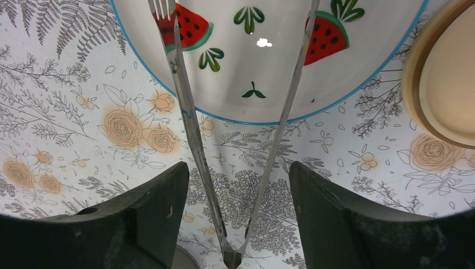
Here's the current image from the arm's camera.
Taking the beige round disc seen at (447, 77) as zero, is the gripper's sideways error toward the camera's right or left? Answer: left
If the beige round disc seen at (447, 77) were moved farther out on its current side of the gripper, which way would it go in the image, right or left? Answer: right
